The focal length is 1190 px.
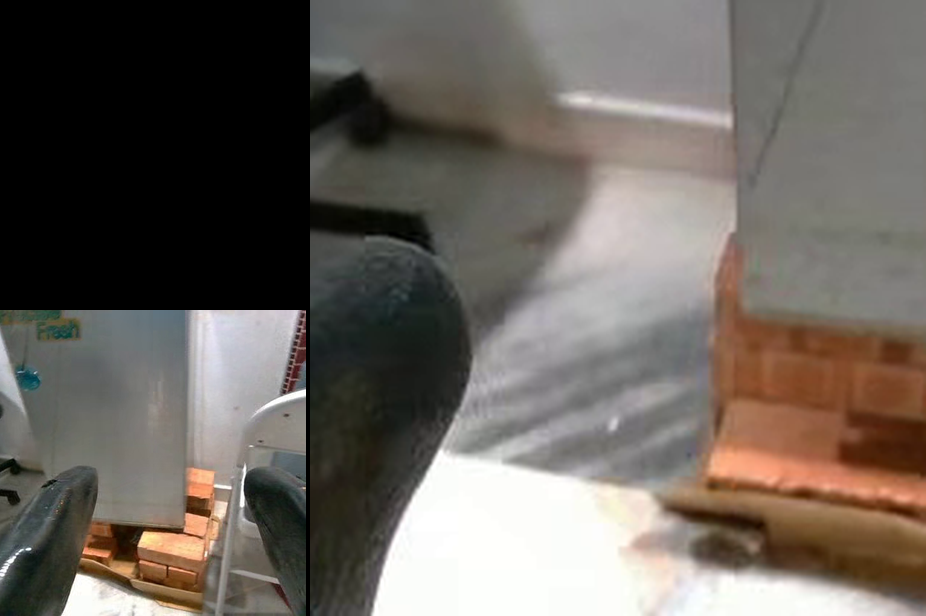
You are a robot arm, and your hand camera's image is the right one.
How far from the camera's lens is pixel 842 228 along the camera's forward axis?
847 millimetres

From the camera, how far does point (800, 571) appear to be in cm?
100.6

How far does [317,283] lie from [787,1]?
70.2 cm

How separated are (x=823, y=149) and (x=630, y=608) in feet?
1.399

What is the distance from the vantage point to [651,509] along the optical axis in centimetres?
107.5

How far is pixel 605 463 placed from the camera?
3.684ft

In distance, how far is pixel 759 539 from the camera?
1.025 meters

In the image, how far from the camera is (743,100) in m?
0.810

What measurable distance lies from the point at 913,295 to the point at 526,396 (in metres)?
0.466

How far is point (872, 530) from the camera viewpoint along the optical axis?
0.956 metres

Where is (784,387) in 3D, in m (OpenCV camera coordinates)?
(0.149, 0.071, 1.047)

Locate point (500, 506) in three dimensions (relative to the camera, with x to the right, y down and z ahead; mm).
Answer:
(-104, 179, 1100)

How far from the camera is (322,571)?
7.9 centimetres

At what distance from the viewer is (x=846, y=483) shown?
98.8 centimetres

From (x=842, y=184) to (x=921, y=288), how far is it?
0.339ft

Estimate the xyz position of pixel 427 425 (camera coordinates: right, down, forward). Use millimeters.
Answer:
(-16, 10, 101)
